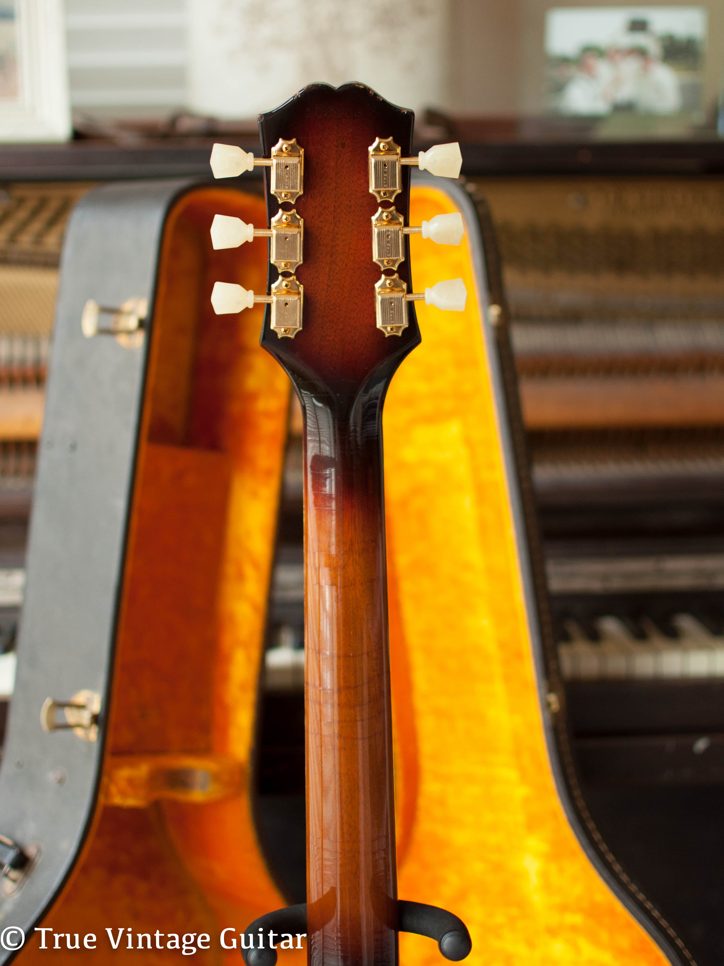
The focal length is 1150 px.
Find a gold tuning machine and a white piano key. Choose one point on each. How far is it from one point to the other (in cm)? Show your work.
Gold tuning machine: pixel (395, 160), depth: about 67.0 cm
White piano key: pixel (614, 647), depth: about 107.3 cm
Gap in the image plane: about 40.4 cm
Depth gap = 107.3 - 67.0 = 40.3 cm
Distance = sqrt(gap in the image plane^2 + depth gap^2) = sqrt(40.4^2 + 40.3^2) = 57.1 cm
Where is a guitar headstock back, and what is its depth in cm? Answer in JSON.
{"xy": [338, 235], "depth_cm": 68.4}
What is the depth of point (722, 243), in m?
1.279
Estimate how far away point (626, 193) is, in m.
1.280
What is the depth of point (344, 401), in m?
0.697
